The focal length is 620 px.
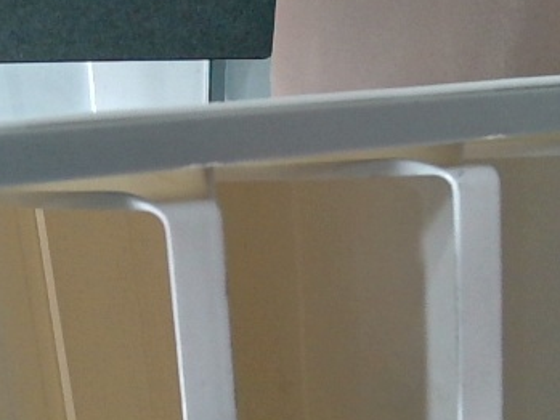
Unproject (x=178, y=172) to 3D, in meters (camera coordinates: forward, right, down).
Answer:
(0.127, -0.021, -0.008)

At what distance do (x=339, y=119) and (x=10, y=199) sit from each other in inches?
3.22

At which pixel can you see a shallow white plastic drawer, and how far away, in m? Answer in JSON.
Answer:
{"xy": [202, 345], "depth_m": 0.130}

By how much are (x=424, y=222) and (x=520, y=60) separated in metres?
0.14

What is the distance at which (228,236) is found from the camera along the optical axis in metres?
0.21

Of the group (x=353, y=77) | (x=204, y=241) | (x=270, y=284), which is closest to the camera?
(x=204, y=241)

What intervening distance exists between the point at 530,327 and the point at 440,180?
0.08 m

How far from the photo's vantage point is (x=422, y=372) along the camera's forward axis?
17.0 centimetres

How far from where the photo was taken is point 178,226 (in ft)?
0.42

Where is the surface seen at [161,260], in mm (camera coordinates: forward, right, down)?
(233, -45, 19)

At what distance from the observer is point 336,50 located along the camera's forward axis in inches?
18.22

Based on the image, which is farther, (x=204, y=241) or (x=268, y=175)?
(x=268, y=175)

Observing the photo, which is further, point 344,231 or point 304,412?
point 304,412

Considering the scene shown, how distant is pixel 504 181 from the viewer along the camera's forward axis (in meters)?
0.17

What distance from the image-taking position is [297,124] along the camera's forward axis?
13.0 cm

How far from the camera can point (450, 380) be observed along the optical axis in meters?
0.16

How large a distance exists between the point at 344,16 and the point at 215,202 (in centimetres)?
34.7

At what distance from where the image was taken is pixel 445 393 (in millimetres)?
159
